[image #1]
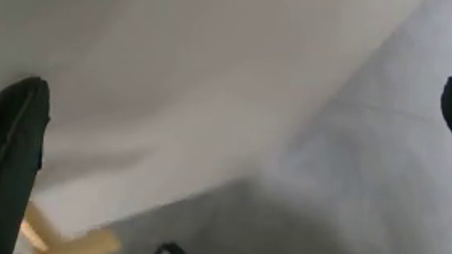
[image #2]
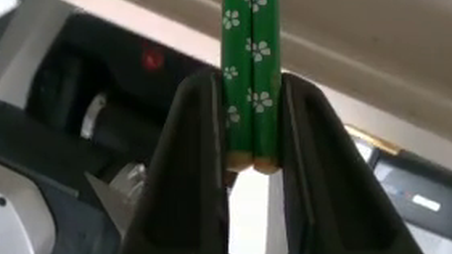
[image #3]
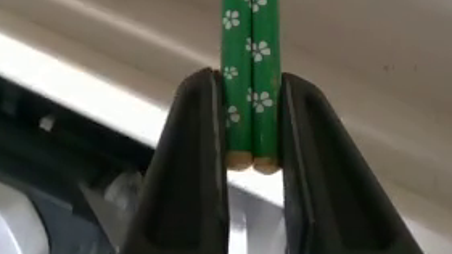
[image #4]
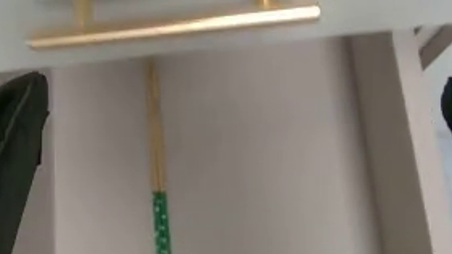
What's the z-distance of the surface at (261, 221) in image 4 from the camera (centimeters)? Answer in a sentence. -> Measured from the camera, the surface at (261, 221) in image 4 is 51.5 cm away.
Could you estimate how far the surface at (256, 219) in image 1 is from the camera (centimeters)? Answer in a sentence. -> The surface at (256, 219) in image 1 is at a depth of 75.4 cm.
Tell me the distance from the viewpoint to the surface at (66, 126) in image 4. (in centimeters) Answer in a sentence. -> The z-distance from the camera to the surface at (66, 126) in image 4 is 53.1 cm.
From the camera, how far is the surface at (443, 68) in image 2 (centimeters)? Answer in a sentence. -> The camera sees the surface at (443, 68) in image 2 at a depth of 48.5 cm.
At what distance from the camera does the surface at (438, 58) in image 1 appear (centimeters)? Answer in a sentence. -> Along the camera's viewing axis, the surface at (438, 58) in image 1 is 68.6 cm out.
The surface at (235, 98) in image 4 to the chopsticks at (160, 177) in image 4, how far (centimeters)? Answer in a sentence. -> distance from the surface at (235, 98) in image 4 to the chopsticks at (160, 177) in image 4 is roughly 10.8 cm
